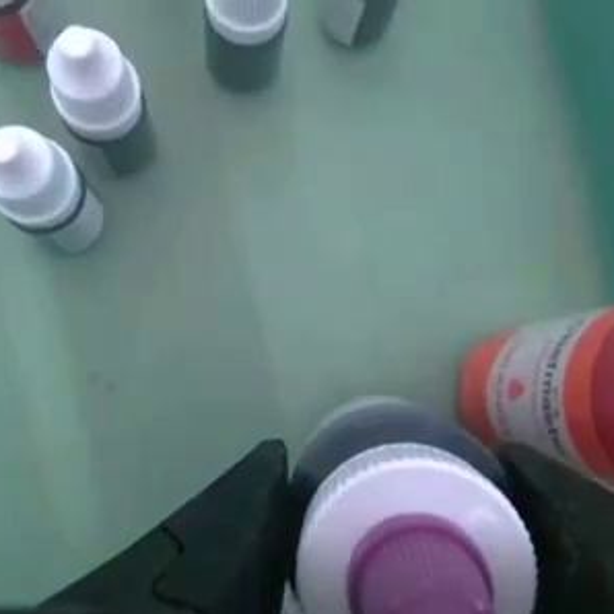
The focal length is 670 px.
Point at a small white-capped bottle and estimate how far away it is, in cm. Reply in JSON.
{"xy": [31, 178], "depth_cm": 12.5}
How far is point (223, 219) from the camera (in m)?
0.162
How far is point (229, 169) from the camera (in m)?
0.163
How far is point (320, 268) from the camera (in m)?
0.165
